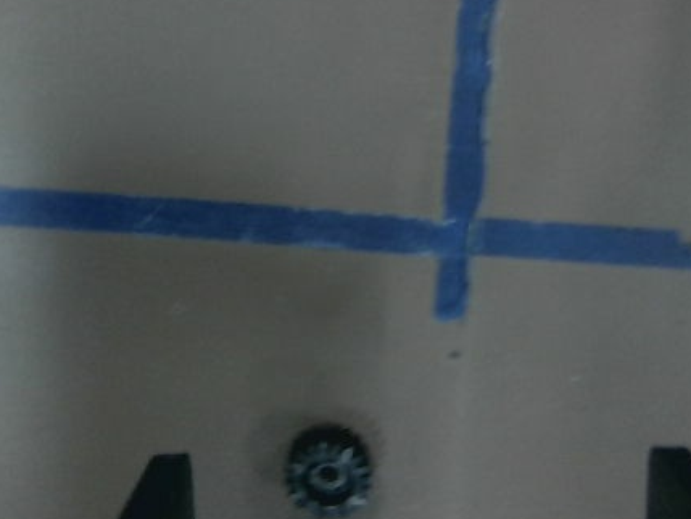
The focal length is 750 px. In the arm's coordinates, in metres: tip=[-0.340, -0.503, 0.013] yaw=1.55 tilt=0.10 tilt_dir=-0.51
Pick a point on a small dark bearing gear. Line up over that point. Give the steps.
Small dark bearing gear: at (329, 460)
Where the gripper would land: (412, 410)
Gap right in the picture ≈ -0.021 m
Gap up in the picture ≈ -0.014 m
Picture right, in the arm's axes = (cos(yaw), sin(yaw)) = (cos(1.55), sin(1.55)) = (0.021, 1.000)
Picture up, in the arm's axes = (-sin(yaw), cos(yaw)) = (-1.000, 0.021)
Move = gap right × picture right + gap up × picture up = -0.021 × (0.021, 1.000) + (-0.014) × (-1.000, 0.021) = (0.014, -0.021) m
New position = tip + move = (-0.340, -0.503) + (0.014, -0.021) = (-0.326, -0.524) m
Distance to move = √(0.014² + (-0.021)²) = 0.025 m
Already lined up (within 0.02 m)? 0.025 ≥ 0.02, so no
